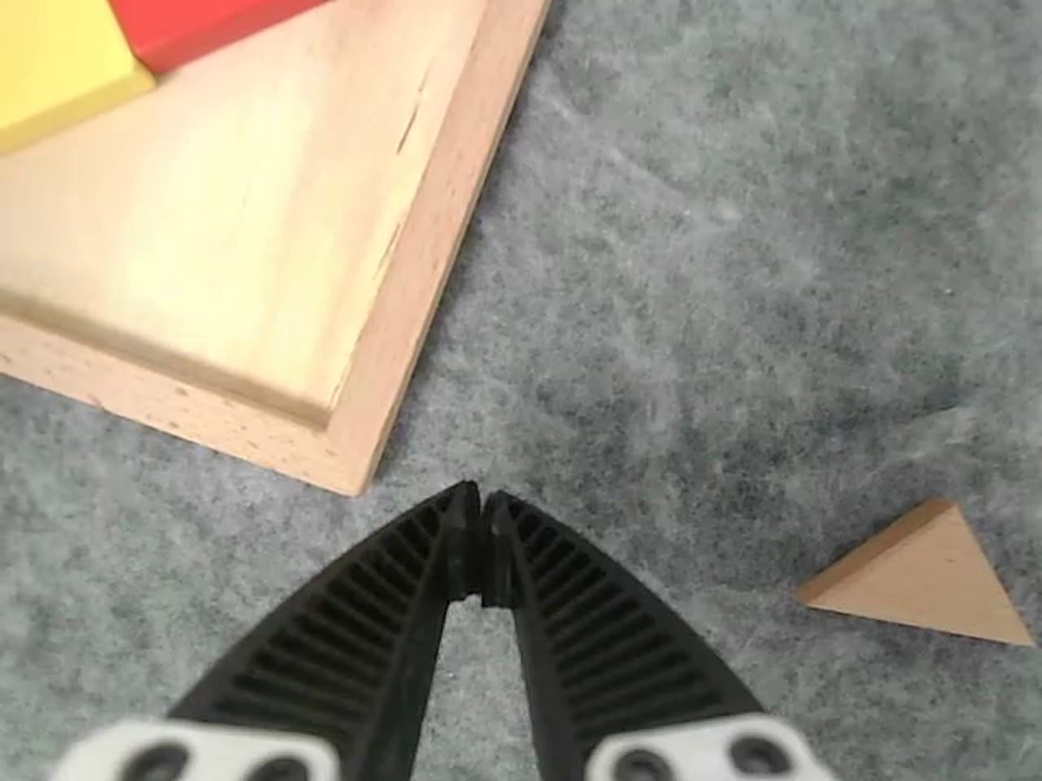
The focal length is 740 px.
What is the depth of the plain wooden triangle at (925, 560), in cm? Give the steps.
True span: about 2.4 cm
Edges: (914, 625), (937, 500)
Span in the image = sqrt((937 - 914)^2 + (625 - 500)^2) = 127 px
Distance from the camera = focal length * true span / span in the image = 740 * 2.4 / 127 = 14.0 cm
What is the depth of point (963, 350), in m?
0.145
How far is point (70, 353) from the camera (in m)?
0.129
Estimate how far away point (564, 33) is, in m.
0.141
